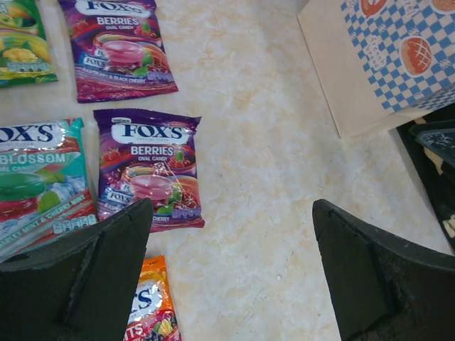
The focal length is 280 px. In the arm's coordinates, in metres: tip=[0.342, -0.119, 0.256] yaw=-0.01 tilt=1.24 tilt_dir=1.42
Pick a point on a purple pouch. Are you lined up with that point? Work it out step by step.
Purple pouch: pixel (147, 153)
Going straight down, the gripper lands at: (166, 243)
Gap right in the image ≈ -0.038 m
Gap up in the image ≈ 0.107 m
Image right, in the arm's axes = (cos(yaw), sin(yaw)) = (cos(-0.01), sin(-0.01)) = (1.000, -0.010)
Image up, in the arm's axes = (-sin(yaw), cos(yaw)) = (0.010, 1.000)
Move = gap right · image right + gap up · image up = -0.038 · (1.000, -0.010) + 0.107 · (0.010, 1.000) = (-0.037, 0.107) m
New position = tip + move = (0.342, -0.119) + (-0.037, 0.107) = (0.305, -0.012) m
Length of the move = √((-0.037)² + 0.107²) = 0.113 m
Lined up (within 0.02 m)? 0.113 ≥ 0.02, so no
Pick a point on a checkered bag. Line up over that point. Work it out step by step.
Checkered bag: pixel (402, 38)
Going straight down, the gripper lands at: (166, 243)
Gap right in the image ≈ 0.287 m
Gap up in the image ≈ 0.284 m
Image right, in the arm's axes = (cos(yaw), sin(yaw)) = (cos(-0.01), sin(-0.01)) = (1.000, -0.010)
Image up, in the arm's axes = (-sin(yaw), cos(yaw)) = (0.010, 1.000)
Move = gap right · image right + gap up · image up = 0.287 · (1.000, -0.010) + 0.284 · (0.010, 1.000) = (0.290, 0.281) m
New position = tip + move = (0.342, -0.119) + (0.290, 0.281) = (0.632, 0.162) m
Length of the move = √(0.290² + 0.281²) = 0.404 m
Lined up before the move (within 0.02 m)? 0.404 ≥ 0.02, so no
